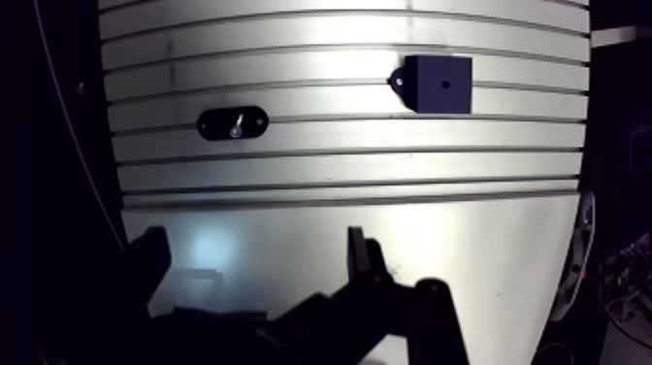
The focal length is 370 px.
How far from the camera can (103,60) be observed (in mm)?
480

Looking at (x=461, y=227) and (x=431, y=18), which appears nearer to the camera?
(x=431, y=18)

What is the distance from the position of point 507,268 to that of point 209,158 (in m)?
0.537

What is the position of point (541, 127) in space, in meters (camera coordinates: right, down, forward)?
(0.358, -0.106, 0.523)

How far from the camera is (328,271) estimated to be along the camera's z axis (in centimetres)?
59.4

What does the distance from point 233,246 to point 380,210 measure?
236 millimetres

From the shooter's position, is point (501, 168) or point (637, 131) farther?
point (637, 131)

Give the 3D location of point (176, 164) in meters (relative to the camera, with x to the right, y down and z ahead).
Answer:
(-0.225, -0.043, 0.541)

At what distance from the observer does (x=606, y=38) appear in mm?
1314

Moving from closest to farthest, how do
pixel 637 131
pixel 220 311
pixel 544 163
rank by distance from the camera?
pixel 544 163 → pixel 220 311 → pixel 637 131

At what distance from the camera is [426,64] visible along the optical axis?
428mm

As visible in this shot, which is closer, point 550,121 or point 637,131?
point 550,121

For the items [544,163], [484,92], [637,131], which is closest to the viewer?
[484,92]

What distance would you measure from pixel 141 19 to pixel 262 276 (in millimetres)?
449

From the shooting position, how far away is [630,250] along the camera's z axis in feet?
5.224

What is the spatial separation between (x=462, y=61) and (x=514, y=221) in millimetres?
295

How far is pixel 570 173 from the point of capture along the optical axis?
21.60 inches

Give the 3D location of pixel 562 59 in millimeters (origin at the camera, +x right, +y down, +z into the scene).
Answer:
(395, -219, 489)

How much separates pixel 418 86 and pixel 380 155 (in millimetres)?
133

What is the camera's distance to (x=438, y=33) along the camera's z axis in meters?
0.477

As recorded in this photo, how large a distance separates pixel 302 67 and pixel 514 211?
408mm

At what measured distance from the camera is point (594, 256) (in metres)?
1.700

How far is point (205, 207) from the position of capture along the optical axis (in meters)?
0.557
